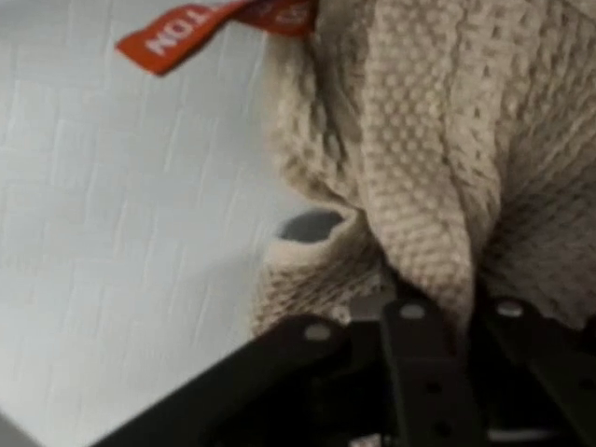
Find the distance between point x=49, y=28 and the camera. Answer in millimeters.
137 mm
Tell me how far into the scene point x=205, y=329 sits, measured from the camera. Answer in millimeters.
180 mm
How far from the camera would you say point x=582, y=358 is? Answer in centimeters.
10.4 cm
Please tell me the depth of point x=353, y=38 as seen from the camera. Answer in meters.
0.141 m
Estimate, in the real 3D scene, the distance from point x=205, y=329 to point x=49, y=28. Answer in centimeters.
8.4 cm
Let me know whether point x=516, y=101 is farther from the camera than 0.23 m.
nope
